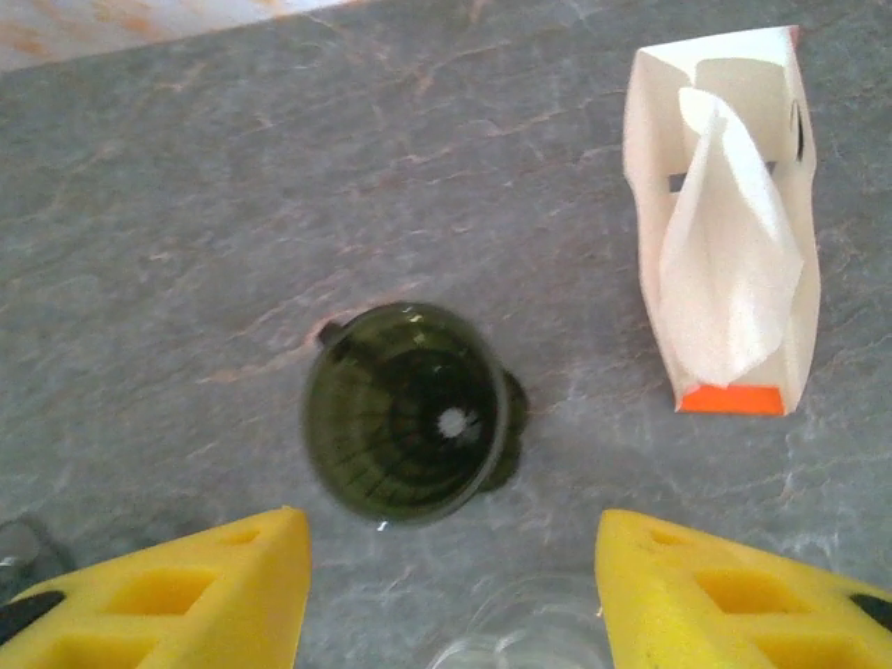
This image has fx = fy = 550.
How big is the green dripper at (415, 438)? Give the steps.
True span ≈ 10.1 cm
Edges: (415, 303), (415, 520)
Span in the image = 520 - 303 = 217 px
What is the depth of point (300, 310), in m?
0.389
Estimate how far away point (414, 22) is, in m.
0.417
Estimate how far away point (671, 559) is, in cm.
7.1
